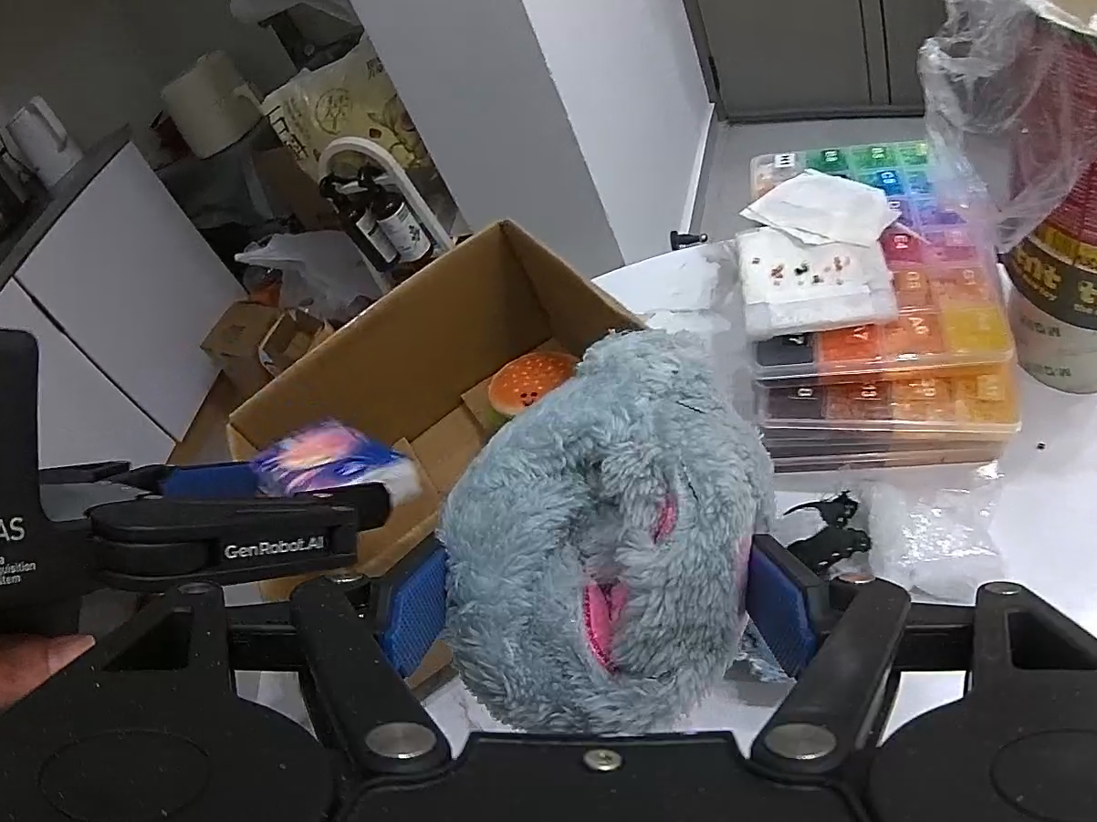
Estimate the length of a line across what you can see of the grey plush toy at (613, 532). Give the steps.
True span: about 5.9 cm
Endpoints: (441, 532), (754, 532)
Span in pixels = 754 - 441 = 313 px
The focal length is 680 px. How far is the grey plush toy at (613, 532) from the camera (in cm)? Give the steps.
Depth = focal length * true span / span in pixels = 680 * 5.9 / 313 = 12.8 cm
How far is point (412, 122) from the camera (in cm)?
98.5
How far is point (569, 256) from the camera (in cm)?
113.3
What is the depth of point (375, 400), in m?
0.384
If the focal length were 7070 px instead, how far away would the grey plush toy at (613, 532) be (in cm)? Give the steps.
Depth = focal length * true span / span in pixels = 7070 * 5.9 / 313 = 133.3 cm
